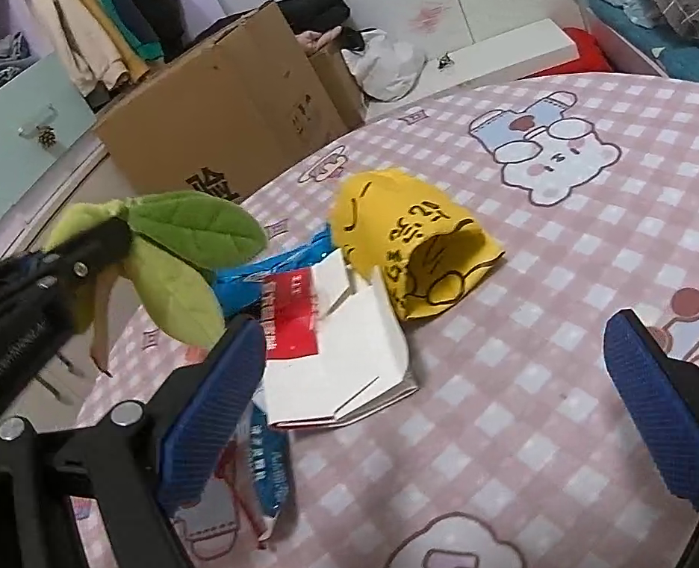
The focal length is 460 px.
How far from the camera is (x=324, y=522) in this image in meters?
0.181

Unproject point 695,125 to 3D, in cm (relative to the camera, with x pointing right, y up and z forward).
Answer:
(20.4, 8.7, 20.5)

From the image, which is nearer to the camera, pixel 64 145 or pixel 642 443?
pixel 642 443

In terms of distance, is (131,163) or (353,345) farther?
(131,163)

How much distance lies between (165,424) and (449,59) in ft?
4.723

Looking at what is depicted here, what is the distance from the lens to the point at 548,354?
0.592 ft

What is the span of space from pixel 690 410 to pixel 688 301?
0.387ft

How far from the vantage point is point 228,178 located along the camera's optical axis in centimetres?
97.3

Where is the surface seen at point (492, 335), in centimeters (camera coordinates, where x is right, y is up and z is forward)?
(6.4, -2.5, 20.3)

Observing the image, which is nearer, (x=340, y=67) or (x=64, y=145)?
(x=64, y=145)

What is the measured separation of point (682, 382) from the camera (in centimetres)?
7.3

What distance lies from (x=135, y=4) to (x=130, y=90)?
0.800 ft

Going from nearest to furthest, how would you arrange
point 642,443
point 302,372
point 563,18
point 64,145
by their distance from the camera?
point 642,443, point 302,372, point 64,145, point 563,18

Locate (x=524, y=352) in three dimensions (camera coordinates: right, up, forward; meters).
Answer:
(0.073, -0.032, 0.188)

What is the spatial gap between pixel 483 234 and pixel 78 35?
1.207 meters

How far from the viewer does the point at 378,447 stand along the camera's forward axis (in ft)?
0.639

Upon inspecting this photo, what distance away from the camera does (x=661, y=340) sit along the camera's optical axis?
0.152 metres

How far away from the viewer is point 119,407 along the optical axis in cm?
8.2

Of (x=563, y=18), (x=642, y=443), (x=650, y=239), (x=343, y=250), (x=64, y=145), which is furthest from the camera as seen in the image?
(x=563, y=18)

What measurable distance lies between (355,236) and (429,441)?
11.9cm

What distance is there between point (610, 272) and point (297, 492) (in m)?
0.176

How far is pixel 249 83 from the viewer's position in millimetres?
816

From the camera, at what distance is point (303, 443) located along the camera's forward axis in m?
0.217
